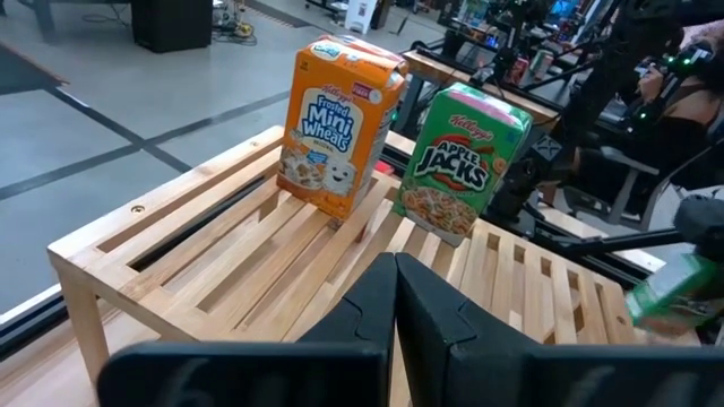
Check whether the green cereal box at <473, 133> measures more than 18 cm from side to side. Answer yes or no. no
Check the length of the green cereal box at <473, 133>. Along its longest axis, the green cereal box at <473, 133> measures 12.4 cm.
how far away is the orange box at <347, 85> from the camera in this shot From the lens, the orange box at <347, 85> is about 25.9 cm away.
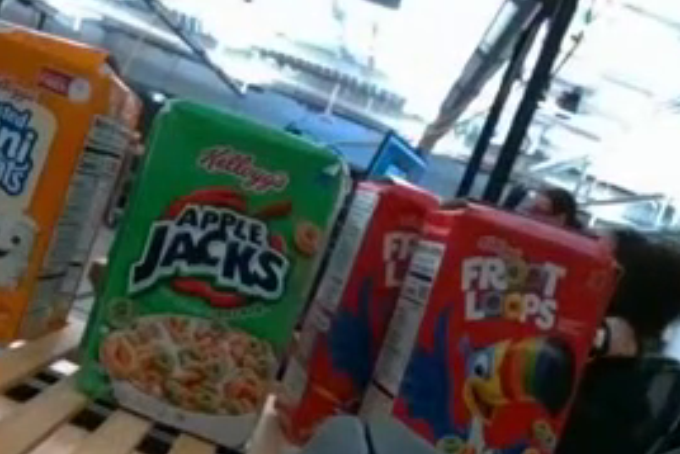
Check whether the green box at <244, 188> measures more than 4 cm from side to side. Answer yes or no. yes
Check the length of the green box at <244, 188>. Along its longest axis, the green box at <244, 188> measures 12.1 cm.
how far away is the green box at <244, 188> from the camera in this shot From the lens, the green box at <244, 188> is about 32.2 cm away.
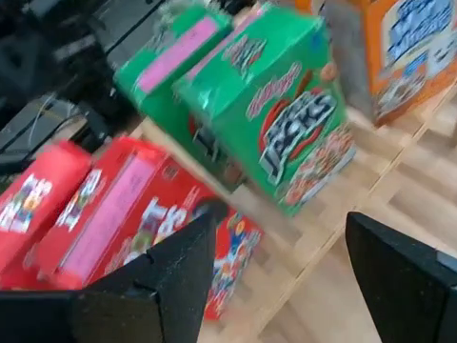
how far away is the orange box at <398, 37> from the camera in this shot From the lens, the orange box at <398, 37> is about 17.4 cm away.
